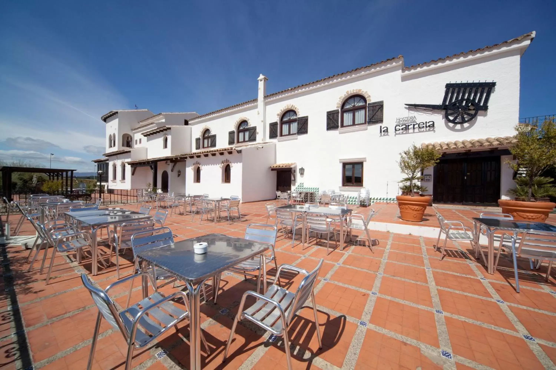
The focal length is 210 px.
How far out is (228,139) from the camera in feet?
55.8

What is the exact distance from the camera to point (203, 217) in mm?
8234

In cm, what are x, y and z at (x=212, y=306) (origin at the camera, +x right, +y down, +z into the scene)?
(-80, 148, 255)

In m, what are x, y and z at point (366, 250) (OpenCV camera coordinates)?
(1.93, 1.43, 4.57)

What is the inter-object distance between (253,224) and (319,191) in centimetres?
1019

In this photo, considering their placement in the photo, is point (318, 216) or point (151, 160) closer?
point (318, 216)

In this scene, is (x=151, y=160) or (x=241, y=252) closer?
(x=241, y=252)

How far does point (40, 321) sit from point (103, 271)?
1.30 meters

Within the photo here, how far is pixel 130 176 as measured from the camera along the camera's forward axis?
66.4ft

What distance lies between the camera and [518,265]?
151 inches

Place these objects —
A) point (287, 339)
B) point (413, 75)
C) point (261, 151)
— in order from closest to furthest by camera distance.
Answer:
point (287, 339), point (413, 75), point (261, 151)

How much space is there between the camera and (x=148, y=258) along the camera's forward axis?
2018mm

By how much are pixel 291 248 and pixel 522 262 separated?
4.35 m

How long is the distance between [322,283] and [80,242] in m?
4.03

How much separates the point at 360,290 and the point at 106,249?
17.1 ft

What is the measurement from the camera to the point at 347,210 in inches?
192

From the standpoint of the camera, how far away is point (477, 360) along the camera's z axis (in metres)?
1.81

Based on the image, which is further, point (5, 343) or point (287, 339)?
point (5, 343)

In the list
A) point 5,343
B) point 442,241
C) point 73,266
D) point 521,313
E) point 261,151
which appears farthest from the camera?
point 261,151

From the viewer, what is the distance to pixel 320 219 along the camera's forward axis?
445cm

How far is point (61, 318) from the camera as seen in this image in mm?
2305

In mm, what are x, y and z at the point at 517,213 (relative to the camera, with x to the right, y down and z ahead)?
(6115, 730, 5352)

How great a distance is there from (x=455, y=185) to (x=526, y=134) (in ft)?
15.0
